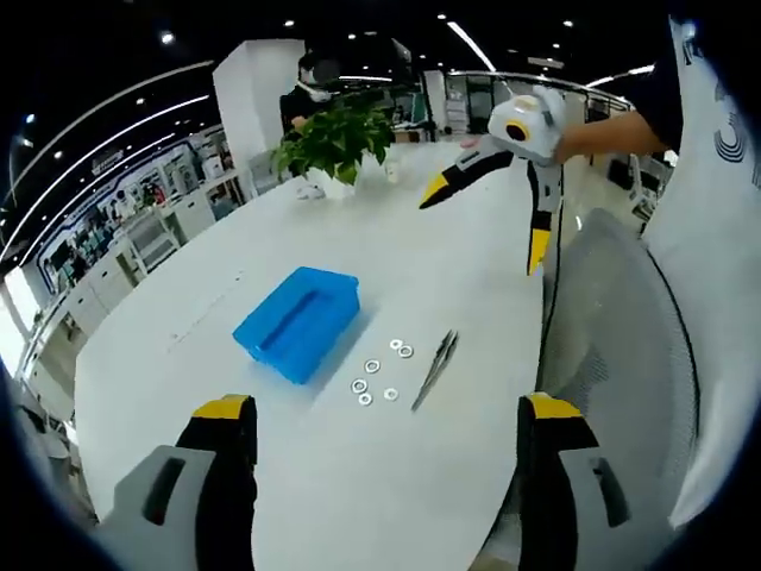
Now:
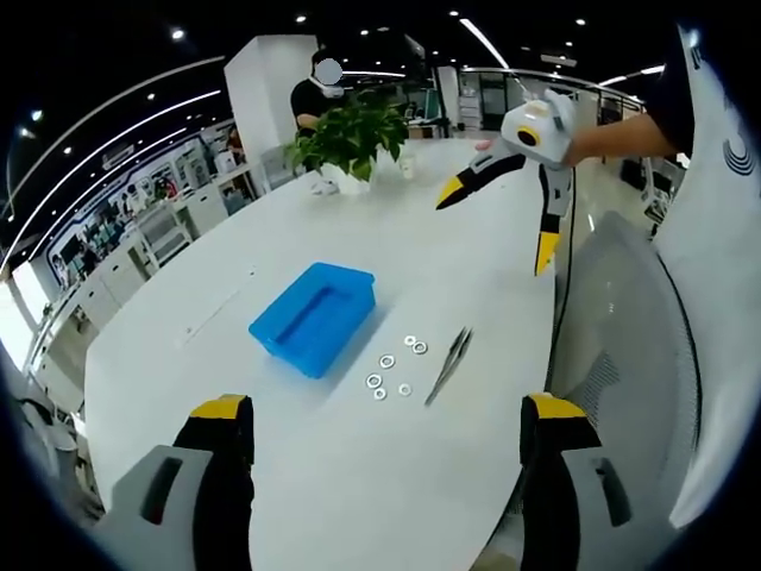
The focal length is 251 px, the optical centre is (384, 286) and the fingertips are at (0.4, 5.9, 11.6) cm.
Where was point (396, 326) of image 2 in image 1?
[381, 330]
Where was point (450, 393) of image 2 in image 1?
[437, 398]
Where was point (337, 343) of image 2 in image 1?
[321, 347]
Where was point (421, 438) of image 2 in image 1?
[408, 444]
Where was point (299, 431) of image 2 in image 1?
[283, 437]
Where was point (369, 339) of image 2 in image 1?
[353, 344]
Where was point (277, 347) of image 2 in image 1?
[261, 353]
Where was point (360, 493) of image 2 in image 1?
[347, 501]
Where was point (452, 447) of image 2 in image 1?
[440, 454]
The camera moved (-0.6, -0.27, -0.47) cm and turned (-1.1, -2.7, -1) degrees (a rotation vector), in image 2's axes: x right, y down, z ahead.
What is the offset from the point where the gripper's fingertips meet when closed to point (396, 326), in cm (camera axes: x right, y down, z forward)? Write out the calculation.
Same point in image 1: (381, 330)
Lens distortion: small
With the camera's turn undone = (381, 330) rotated by (1.1, 2.7, 1) degrees = (392, 325)
Disparity in x = 392 − 396 = -4 px, too small to triangulate
Depth by eye ≈ 35.6 cm
Right of the camera = (x − centre x) × depth / focal length = (396 − 384) × 35.6 / 251 = 1.7 cm
Down from the camera = (y − centre y) × depth / focal length = (326 − 286) × 35.6 / 251 = 5.7 cm
From the fingertips = (right, down, depth) − fingertips = (1.7, 5.7, 35.6) − (0.4, 5.9, 11.6) = (1.3, -0.2, 24.0) cm
Between the fingers? no
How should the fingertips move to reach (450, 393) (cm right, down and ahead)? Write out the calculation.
Same point in image 1: (437, 398)
Lens distortion: small
With the camera's turn undone = (437, 398) rotated by (1.1, 2.7, 1) degrees = (447, 394)
Disparity in x = 447 − 450 = -3 px, too small to triangulate
Depth by eye ≈ 26.4 cm
Right of the camera ≈ 7.7 cm
Down from the camera ≈ 12.4 cm
From the fingertips = (right, down, depth) − fingertips = (7.7, 12.4, 26.4) − (0.4, 5.9, 11.6) = (7.3, 6.5, 14.8) cm
Between the fingers? no
